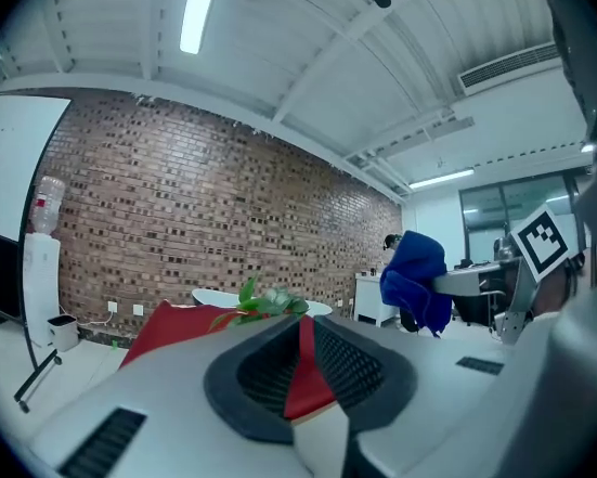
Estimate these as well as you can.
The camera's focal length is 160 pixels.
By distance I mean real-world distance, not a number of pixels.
The Euclidean distance from the spot at (334, 241) to the spot at (319, 140) measures 1.90 m.
The spot at (319, 140) appears at a camera distance of 2.76 m.
The nearer to the camera, of the spot at (334, 241) and the spot at (402, 204), is the spot at (334, 241).
Measured in 3D, the distance from the spot at (355, 179) to the spot at (402, 204) is 2.15 m.
